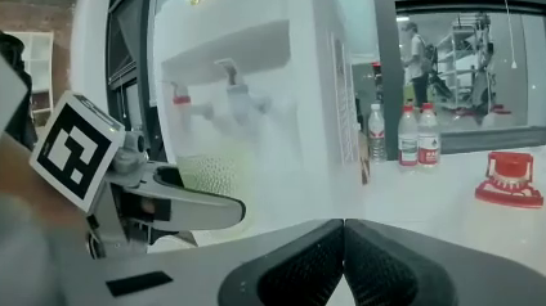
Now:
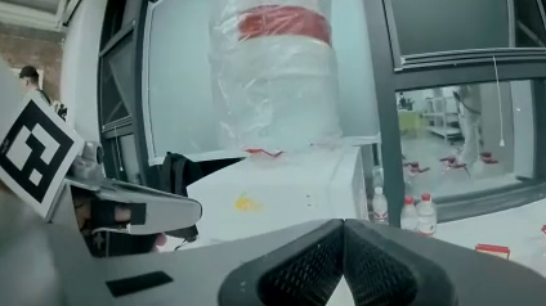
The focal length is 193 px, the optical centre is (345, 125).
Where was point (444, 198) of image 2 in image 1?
[450, 133]
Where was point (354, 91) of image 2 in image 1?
[353, 10]
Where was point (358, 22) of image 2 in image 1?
out of view
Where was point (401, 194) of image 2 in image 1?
[401, 114]
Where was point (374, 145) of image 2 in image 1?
[373, 64]
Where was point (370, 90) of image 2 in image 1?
[369, 8]
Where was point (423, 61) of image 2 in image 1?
out of view
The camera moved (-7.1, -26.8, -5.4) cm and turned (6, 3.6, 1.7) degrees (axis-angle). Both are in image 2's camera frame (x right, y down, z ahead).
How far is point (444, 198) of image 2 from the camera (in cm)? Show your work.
Match in image 1: (450, 133)
Lens distortion: too large to triangulate
Depth by eye: about 94.0 cm
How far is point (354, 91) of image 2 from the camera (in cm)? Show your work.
Match in image 1: (353, 10)
Lens distortion: too large to triangulate
Depth by eye: about 87.9 cm
